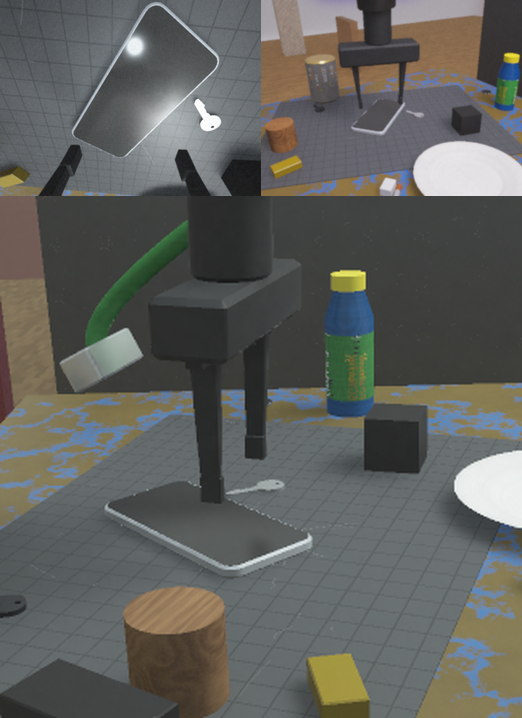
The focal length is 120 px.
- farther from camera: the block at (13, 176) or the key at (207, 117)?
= block
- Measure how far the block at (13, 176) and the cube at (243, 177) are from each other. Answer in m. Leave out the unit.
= 0.307
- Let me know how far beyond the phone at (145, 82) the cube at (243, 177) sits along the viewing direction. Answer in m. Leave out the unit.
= 0.037
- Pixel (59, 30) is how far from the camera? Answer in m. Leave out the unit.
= 0.093
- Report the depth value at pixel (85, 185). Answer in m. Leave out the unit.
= 0.196
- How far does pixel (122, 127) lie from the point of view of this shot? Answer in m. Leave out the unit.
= 0.125
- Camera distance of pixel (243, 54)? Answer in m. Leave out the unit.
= 0.096
